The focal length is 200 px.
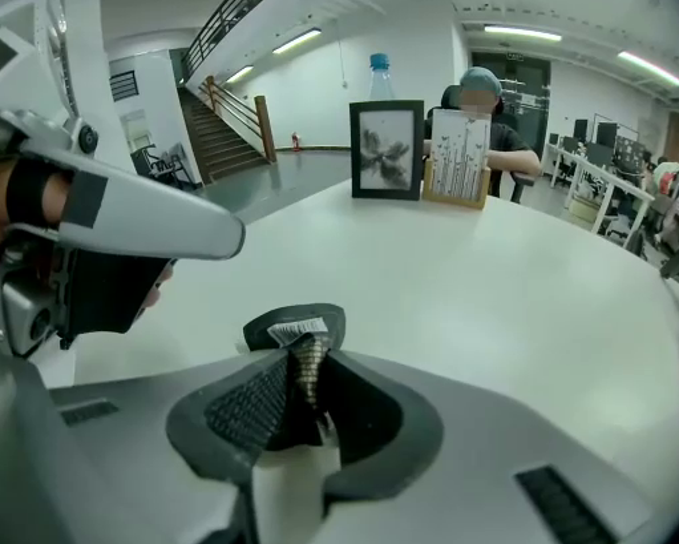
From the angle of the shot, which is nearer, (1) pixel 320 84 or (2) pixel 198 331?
(2) pixel 198 331

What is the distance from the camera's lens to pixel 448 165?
0.281 m

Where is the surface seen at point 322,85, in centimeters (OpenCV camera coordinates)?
(-23.4, -370.7, 308.7)

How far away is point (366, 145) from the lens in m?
0.284

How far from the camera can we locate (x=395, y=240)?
0.233m

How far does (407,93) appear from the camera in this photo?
2.501 m

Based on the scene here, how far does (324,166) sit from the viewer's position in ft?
9.549

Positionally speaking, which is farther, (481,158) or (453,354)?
(481,158)

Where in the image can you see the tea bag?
(292, 325)

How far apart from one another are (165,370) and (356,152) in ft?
1.195

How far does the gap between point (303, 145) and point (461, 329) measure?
5.140 metres

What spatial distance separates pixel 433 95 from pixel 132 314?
3823 millimetres

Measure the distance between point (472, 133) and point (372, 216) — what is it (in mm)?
208

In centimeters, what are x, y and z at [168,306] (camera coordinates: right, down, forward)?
(-18.2, 4.1, 17.1)

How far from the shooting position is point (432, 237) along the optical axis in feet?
0.761

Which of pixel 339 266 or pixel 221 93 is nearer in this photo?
pixel 339 266

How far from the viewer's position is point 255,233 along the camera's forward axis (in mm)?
268

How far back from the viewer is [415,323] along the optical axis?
14.8 cm
